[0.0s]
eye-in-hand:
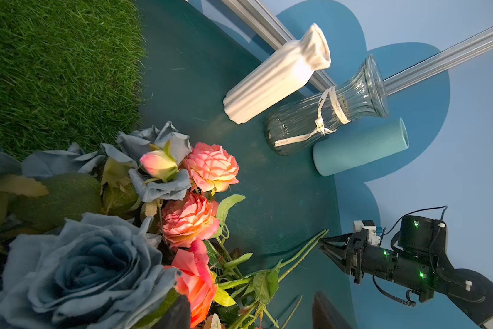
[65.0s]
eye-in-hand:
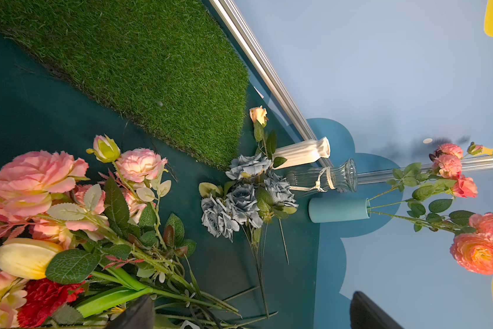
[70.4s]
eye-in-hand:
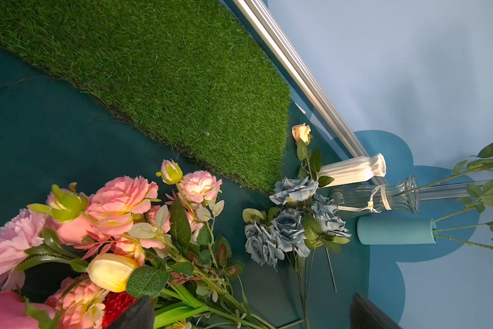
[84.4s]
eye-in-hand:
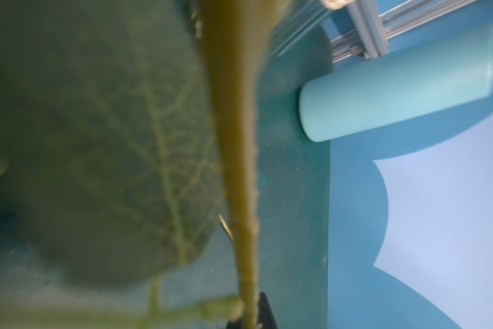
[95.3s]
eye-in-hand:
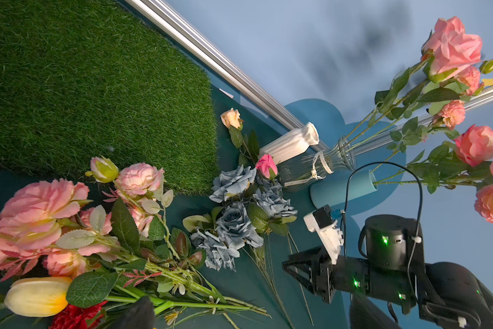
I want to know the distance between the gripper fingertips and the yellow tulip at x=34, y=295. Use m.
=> 0.206 m
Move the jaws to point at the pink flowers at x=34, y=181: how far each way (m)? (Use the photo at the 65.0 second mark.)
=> left by 0.187 m; up by 0.014 m
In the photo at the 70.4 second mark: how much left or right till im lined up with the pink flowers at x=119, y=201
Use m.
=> left by 0.128 m
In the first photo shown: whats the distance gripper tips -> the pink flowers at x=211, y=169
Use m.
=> 0.150 m
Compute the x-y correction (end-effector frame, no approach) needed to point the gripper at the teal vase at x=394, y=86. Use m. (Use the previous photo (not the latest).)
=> right by 0.166 m; up by 0.080 m
